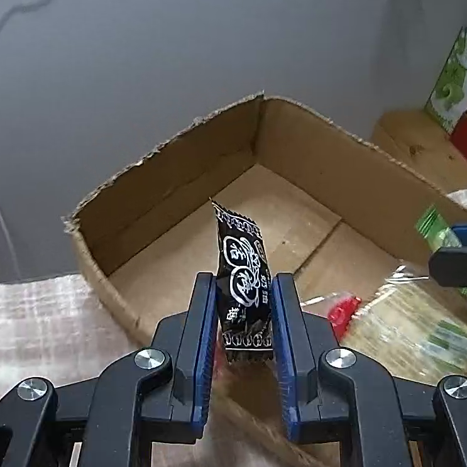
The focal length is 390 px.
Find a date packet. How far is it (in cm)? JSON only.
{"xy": [243, 307], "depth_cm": 10.9}
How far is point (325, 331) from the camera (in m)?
0.093
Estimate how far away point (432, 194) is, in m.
0.223
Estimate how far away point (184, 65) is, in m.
0.581
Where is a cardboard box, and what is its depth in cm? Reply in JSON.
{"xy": [334, 208], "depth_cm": 27.1}
